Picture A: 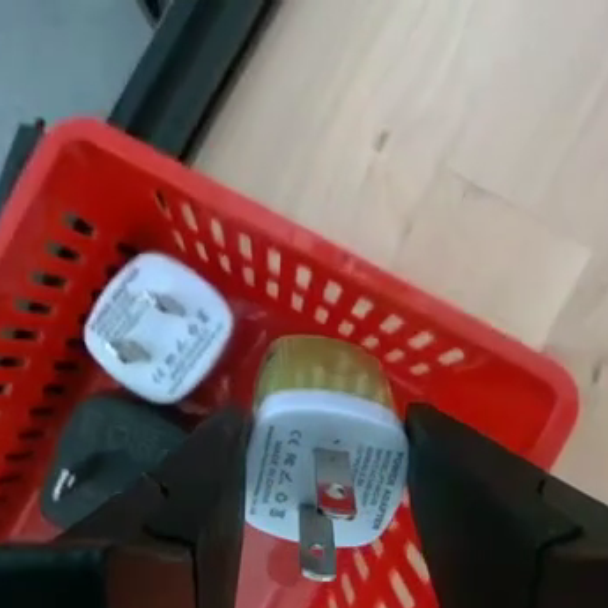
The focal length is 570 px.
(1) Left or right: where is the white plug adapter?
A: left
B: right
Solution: A
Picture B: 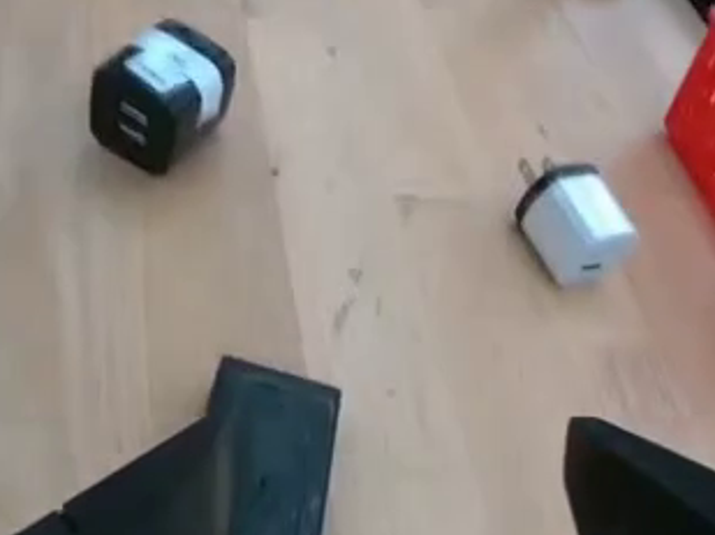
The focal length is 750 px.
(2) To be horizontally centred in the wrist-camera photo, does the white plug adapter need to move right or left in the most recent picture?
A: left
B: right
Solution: A
